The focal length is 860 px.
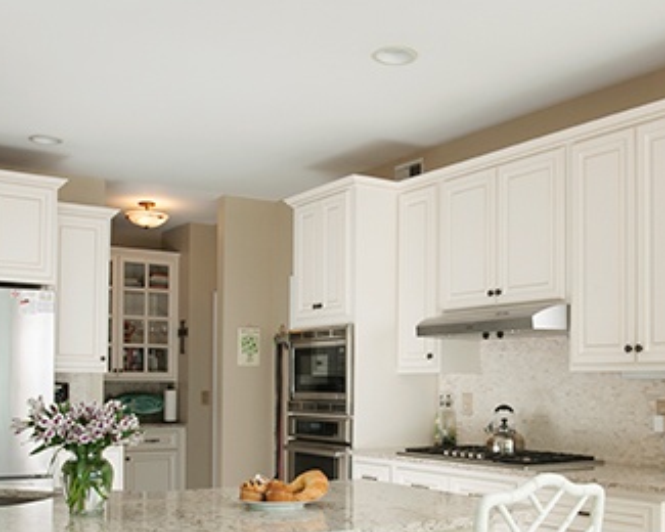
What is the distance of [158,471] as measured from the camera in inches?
279

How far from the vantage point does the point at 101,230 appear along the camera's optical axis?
5.56 meters

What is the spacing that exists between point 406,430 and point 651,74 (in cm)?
233

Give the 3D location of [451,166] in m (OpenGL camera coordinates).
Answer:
(0.64, 0.53, -4.74)

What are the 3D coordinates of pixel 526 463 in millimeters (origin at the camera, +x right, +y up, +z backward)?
(880, -894, -3820)

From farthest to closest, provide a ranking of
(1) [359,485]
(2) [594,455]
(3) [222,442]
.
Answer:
1. (3) [222,442]
2. (2) [594,455]
3. (1) [359,485]

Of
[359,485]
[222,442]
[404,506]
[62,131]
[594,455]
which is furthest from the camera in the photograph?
[222,442]

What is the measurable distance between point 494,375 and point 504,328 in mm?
768

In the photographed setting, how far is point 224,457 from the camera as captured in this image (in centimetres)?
624

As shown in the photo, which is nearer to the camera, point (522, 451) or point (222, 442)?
point (522, 451)

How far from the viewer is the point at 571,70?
158 inches

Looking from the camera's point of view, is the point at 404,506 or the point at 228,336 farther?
the point at 228,336

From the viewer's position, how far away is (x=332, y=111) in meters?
4.64

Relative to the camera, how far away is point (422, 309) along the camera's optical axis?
492 cm

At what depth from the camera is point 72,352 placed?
17.4 ft

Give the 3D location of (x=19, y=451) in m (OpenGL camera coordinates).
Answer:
(-1.79, -1.06, -4.83)

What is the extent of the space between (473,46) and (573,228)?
92 centimetres

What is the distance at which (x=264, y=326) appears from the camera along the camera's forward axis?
6.60 meters

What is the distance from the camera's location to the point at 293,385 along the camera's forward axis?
545cm

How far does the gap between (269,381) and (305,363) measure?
1.29 metres

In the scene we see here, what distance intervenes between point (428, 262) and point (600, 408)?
1.28 meters

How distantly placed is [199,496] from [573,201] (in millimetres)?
2222
